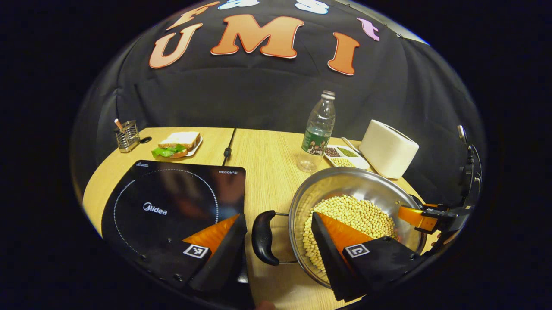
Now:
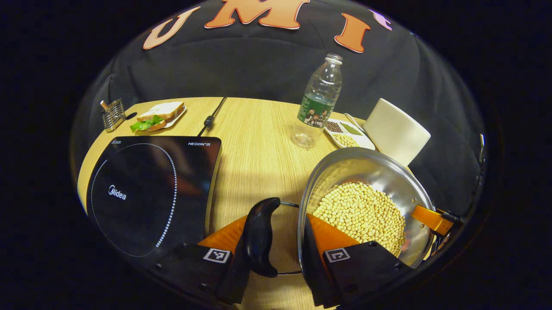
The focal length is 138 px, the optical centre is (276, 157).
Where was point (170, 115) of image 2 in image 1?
[191, 145]
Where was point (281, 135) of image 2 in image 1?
[288, 163]
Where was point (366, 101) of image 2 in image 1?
[360, 122]
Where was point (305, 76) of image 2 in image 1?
[305, 106]
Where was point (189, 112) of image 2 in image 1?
[205, 142]
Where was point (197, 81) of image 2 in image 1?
[207, 111]
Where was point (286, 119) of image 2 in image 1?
[291, 149]
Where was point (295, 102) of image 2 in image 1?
[297, 131]
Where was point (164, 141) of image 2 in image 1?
[192, 169]
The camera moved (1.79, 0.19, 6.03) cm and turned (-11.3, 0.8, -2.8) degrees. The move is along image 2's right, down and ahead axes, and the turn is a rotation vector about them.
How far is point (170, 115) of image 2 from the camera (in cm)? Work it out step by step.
Same point in image 1: (191, 145)
Lens distortion: too large to triangulate
Depth by eye ≈ 23.5 cm
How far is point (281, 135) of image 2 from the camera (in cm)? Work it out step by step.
Same point in image 1: (288, 163)
Lens distortion: small
With the camera's turn undone = (288, 163) rotated by (11.3, -0.8, 2.8) degrees = (287, 136)
Shift in x = 287 − 281 = 6 px, too small to triangulate
Depth by eye ≈ 29.5 cm
